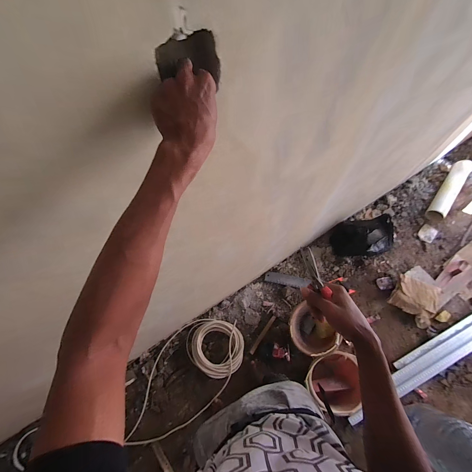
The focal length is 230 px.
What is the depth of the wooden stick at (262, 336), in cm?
137.4
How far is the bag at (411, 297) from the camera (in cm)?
142.0
